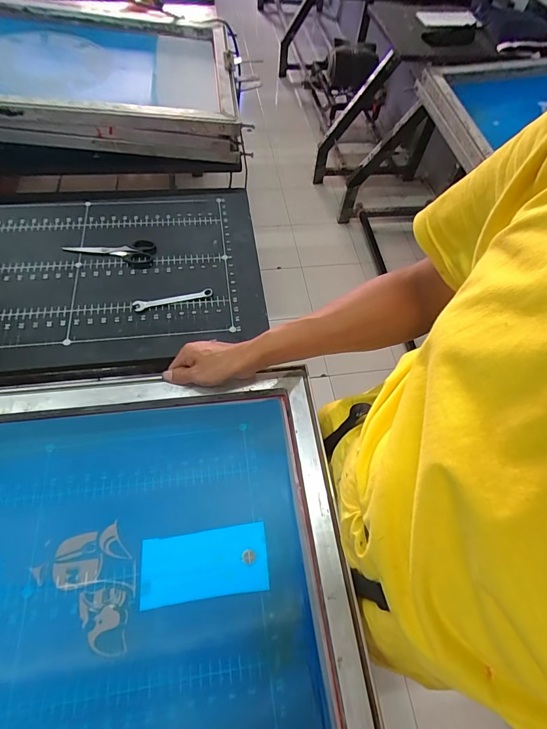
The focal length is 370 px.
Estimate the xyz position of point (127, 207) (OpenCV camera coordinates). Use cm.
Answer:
(-28.6, -30.9, 72.2)

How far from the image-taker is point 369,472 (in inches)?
12.44

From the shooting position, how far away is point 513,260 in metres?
0.22

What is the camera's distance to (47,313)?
0.58 m

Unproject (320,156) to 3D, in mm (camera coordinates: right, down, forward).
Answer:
(266, -1180, 2087)

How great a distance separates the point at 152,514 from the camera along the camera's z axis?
1.451 ft

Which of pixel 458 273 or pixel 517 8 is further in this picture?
pixel 517 8

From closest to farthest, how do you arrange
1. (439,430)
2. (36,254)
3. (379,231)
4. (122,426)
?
1. (439,430)
2. (122,426)
3. (36,254)
4. (379,231)

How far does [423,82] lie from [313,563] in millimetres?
1212

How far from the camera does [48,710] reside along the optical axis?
352 mm

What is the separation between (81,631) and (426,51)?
1652 mm

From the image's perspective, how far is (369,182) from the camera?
2148mm

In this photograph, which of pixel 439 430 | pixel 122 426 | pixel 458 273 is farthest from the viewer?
pixel 122 426

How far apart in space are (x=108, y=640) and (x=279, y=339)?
0.37m

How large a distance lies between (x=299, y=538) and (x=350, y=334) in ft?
0.84

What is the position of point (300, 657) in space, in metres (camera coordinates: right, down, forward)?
(0.029, 0.309, 0.388)

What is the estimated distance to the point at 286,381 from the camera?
1.709 ft

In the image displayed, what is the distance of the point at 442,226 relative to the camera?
0.34 metres

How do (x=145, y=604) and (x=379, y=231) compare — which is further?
(x=379, y=231)

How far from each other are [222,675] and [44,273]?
2.065 feet

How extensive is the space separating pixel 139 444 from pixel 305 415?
0.740 feet

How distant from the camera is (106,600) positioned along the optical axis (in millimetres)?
399

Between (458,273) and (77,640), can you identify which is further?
(77,640)
